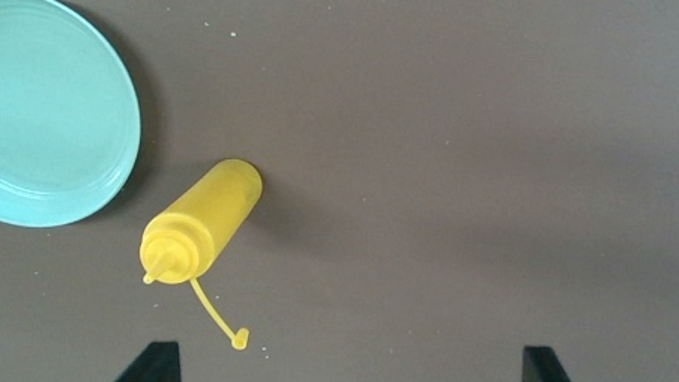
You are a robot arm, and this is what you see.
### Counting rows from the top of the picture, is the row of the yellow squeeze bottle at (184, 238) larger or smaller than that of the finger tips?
smaller

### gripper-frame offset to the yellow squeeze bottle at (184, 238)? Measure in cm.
12 left, 2 down, 20 forward

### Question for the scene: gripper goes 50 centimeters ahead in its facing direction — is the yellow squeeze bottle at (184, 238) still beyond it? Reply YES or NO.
NO

